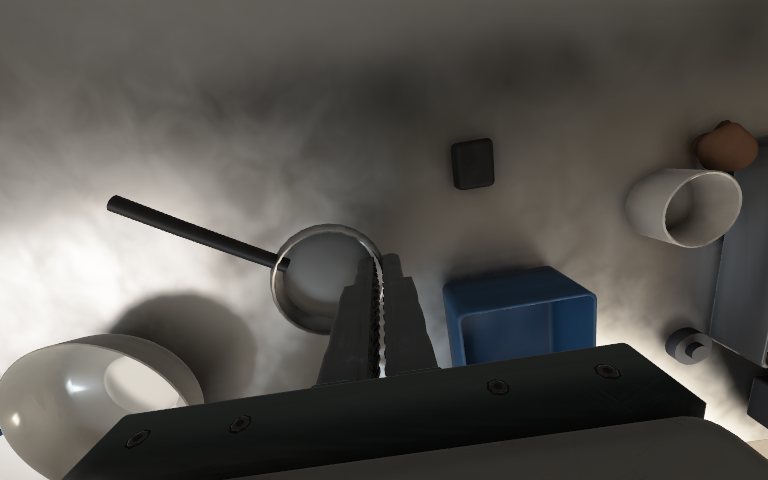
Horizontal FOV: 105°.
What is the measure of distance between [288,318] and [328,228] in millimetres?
67

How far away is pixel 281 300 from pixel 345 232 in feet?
0.221

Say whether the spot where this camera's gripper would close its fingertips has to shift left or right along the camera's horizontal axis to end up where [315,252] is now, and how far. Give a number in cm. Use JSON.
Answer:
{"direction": "left", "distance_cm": 4.6}

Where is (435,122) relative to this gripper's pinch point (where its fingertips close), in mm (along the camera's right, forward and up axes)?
(58, 115, 149)

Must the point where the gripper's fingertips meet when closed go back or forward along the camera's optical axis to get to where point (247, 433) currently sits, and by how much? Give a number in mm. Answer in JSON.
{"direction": "back", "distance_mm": 143}

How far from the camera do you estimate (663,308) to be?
1.273ft

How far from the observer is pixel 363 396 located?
0.069 meters

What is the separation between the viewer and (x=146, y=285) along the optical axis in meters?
0.368

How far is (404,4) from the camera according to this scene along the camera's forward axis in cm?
29.3

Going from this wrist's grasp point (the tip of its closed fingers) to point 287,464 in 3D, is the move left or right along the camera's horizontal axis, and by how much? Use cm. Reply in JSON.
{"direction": "left", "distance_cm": 1.6}

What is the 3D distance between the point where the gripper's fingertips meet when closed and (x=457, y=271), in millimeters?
188

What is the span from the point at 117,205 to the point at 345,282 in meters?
0.139

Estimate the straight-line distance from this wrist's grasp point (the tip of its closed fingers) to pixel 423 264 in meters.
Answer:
0.167

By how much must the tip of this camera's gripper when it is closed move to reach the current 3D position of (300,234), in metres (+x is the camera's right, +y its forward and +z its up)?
(-0.051, -0.017, 0.025)

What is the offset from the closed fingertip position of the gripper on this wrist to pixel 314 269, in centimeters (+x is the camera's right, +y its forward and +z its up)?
(-4.7, 0.5, 0.1)

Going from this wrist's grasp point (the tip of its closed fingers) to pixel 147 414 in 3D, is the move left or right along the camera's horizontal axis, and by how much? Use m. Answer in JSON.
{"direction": "left", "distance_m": 0.058}

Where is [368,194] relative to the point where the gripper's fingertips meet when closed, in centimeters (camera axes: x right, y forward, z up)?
(-1.6, 13.5, 7.4)

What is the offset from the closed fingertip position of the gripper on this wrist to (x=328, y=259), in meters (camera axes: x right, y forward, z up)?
(-0.037, 0.005, 0.008)

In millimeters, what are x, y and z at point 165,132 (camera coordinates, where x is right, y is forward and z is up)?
(-236, 321, 116)

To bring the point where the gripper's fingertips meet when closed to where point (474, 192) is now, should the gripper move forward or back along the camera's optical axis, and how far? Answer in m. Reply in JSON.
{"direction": "forward", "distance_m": 0.136}
